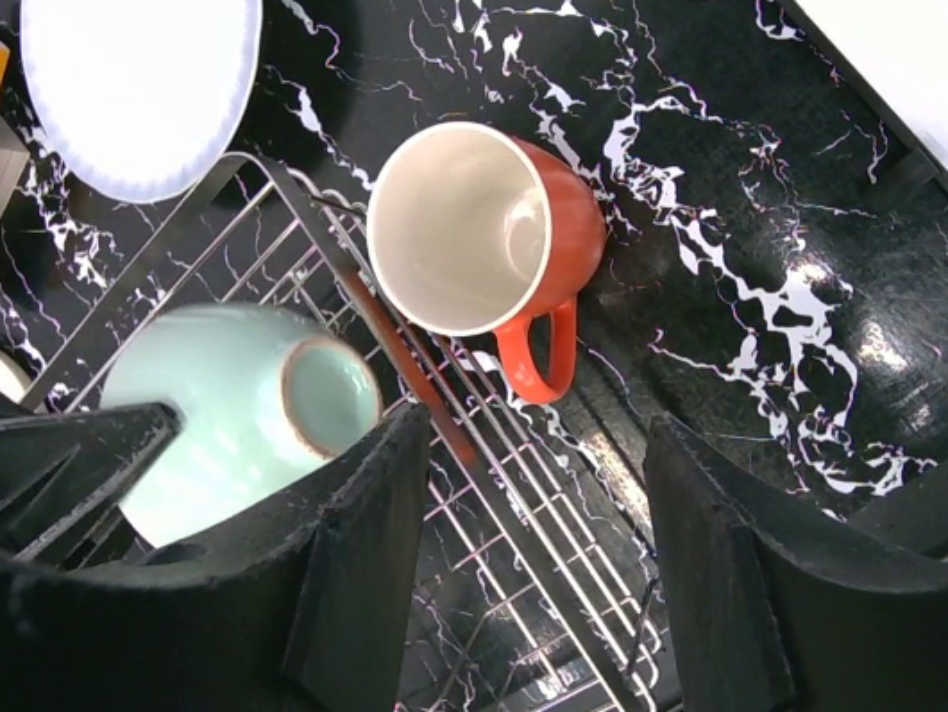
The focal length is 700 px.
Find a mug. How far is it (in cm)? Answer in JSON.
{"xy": [483, 224], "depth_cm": 35.4}
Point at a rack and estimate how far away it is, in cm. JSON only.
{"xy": [535, 634], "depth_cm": 39.5}
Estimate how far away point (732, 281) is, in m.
0.332
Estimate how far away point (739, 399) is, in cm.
33.7
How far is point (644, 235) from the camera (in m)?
0.347
